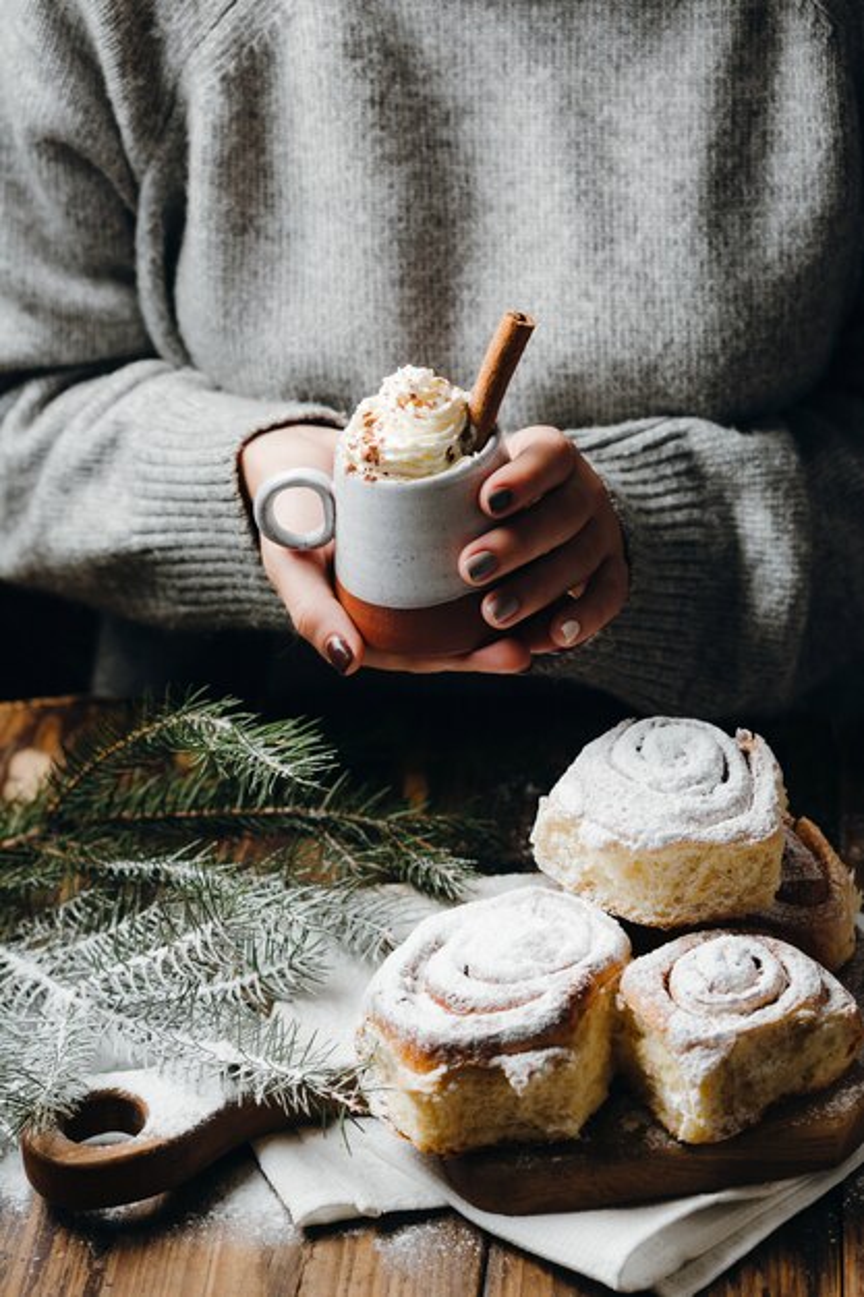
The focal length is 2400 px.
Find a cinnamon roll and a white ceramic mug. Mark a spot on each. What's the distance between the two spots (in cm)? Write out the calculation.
Cinnamon roll: pixel (494, 1022), depth ≈ 101.9 cm
White ceramic mug: pixel (398, 548), depth ≈ 108.9 cm
Gap in the image plane ≈ 20.8 cm
Depth gap = 108.9 - 101.9 = 7.0 cm
Distance = √(gap in the image plane² + depth gap²) = √(20.8² + 7.0²) = 21.9 cm
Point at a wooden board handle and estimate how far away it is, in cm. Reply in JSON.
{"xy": [133, 1157], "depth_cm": 103.9}
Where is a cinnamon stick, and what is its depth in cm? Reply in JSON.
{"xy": [498, 373], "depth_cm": 108.5}
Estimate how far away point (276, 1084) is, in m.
1.074
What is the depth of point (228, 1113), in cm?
106.5
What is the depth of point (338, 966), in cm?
117.2
